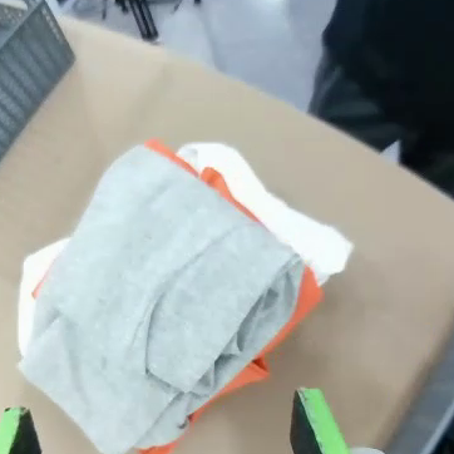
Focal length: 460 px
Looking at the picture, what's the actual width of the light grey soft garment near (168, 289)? The light grey soft garment near (168, 289) measures 17.4 centimetres across.
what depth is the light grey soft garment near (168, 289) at In camera coordinates, the light grey soft garment near (168, 289) has a depth of 32.9 centimetres.
